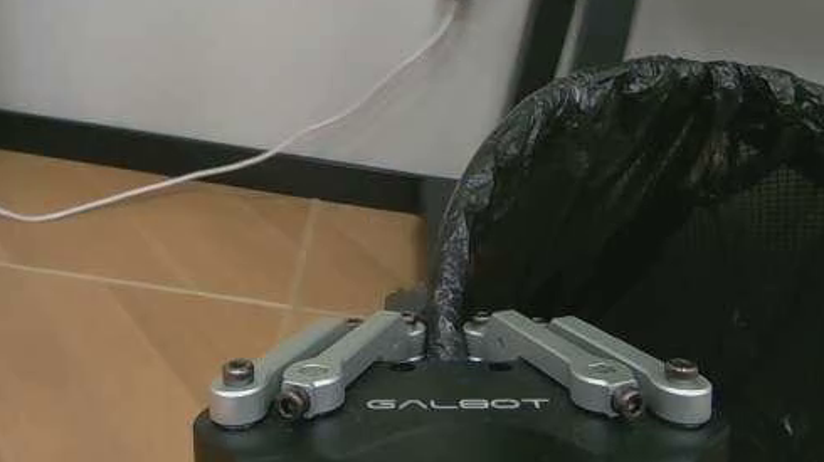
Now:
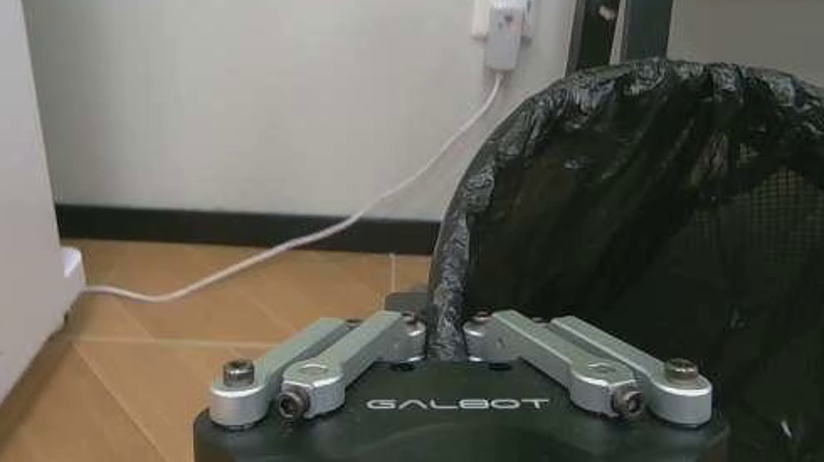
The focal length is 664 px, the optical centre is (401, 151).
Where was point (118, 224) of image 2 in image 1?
[3, 131]
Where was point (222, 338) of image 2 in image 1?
[100, 273]
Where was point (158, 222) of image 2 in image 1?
[50, 134]
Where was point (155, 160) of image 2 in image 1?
[50, 61]
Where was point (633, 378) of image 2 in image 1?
moved
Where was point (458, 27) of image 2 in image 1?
out of view
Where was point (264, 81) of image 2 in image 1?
out of view
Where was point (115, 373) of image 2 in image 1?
out of view
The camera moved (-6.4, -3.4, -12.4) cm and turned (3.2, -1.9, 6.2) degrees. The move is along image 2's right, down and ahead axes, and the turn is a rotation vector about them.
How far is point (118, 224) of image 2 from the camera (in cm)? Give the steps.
In image 1: (3, 131)
Lens distortion: small
With the camera's turn undone = (3, 131) rotated by (-3.2, 1.9, -6.2) degrees = (34, 209)
Disparity in x = 34 - 118 = -84 px
Pixels from centre = 34 - 401 = -367 px
Depth = (focal length × move right - pixels from centre × move ahead) / disparity = (664 × (-6.4) - (-367) × (-12.4)) / (-84) = (-4249.6 - 4550.8) / (-84) = -8800.4 / (-84) = 104.8 cm
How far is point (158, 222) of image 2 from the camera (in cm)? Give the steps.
In image 1: (50, 134)
Lens distortion: small
With the camera's turn undone = (50, 134) rotated by (-3.2, 1.9, -6.2) degrees = (79, 207)
Disparity in x = 79 - 158 = -79 px
Pixels from centre = 79 - 401 = -322 px
Depth = (focal length × move right - pixels from centre × move ahead) / disparity = (664 × (-6.4) - (-322) × (-12.4)) / (-79) = (-4249.6 - 3992.8) / (-79) = -8242.4 / (-79) = 104.3 cm
